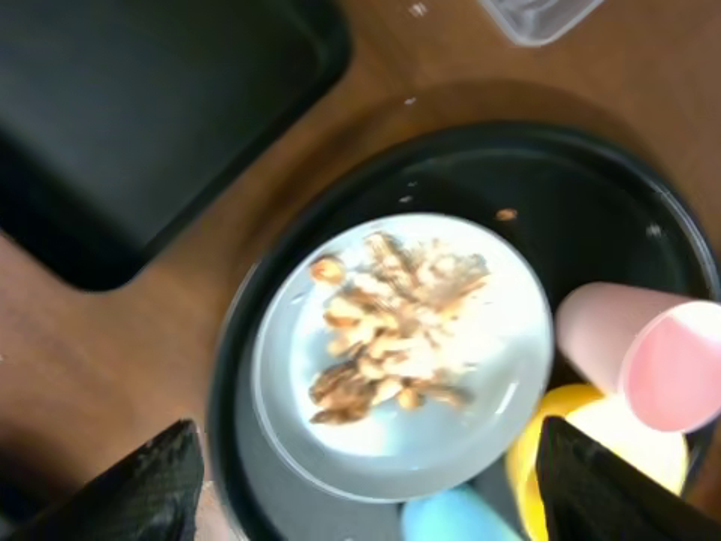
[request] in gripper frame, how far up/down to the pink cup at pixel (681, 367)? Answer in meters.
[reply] Down by 0.110 meters.
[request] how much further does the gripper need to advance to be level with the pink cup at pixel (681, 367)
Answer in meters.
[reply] 0.169 meters.
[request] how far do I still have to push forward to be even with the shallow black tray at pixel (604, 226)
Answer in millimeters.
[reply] 236 millimeters.
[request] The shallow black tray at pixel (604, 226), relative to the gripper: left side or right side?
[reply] Right.
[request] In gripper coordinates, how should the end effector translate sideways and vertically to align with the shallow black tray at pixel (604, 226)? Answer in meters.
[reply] Right by 0.155 meters, then down by 0.044 meters.
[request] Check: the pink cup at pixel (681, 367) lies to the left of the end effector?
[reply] No.
